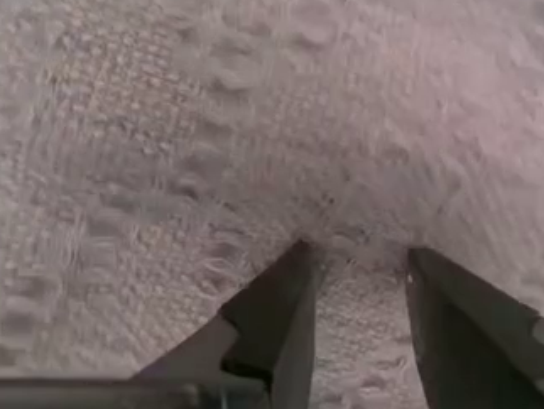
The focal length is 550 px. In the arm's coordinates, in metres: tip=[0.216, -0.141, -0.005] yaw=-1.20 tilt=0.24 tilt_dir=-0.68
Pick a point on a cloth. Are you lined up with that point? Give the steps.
Cloth: at (353, 294)
Where the gripper would land: (354, 267)
Error right in the image: about 0.000 m
Error up in the image: about -0.005 m
Image right, in the arm's axes = (cos(yaw), sin(yaw)) = (cos(-1.20), sin(-1.20)) = (0.362, -0.932)
Image up, in the arm's axes = (-sin(yaw), cos(yaw)) = (0.932, 0.362)
Move = error right * image right + error up * image up = 0.000 * (0.362, -0.932) + (-0.005) * (0.932, 0.362) = (-0.005, -0.002) m
New position = tip + move = (0.216, -0.141) + (-0.005, -0.002) = (0.211, -0.143) m
Length of the move = sqrt((-0.005)^2 + (-0.002)^2) = 0.005 m
Lined up (within 0.02 m)? 0.005 < 0.02, so yes
